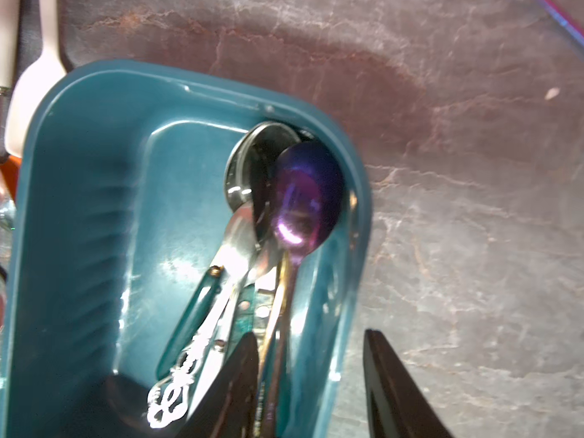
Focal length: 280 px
(1) Along the gripper's forward direction, how far do the fingertips have left to the purple spoon near column 307, row 195, in cm? No need to be exact.
Solution: 7 cm.
(2) Alignment to the purple spoon near column 307, row 195, two components please: lateral and vertical. [cm] No need to be exact.
Solution: Left by 0 cm; up by 2 cm.
